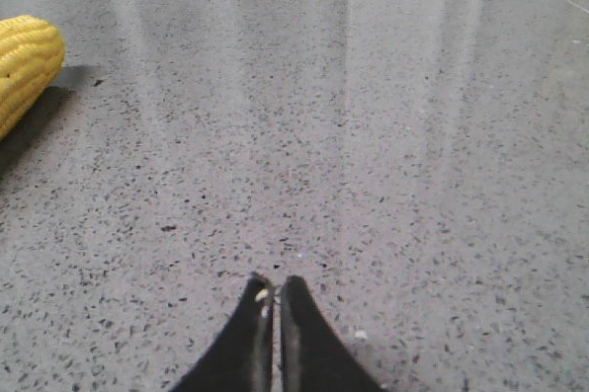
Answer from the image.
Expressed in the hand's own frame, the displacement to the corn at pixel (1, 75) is 13.6 centimeters left, 3.4 centimeters up and 15.0 centimeters forward.
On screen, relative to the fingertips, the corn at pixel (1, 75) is higher.
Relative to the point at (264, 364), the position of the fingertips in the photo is higher.
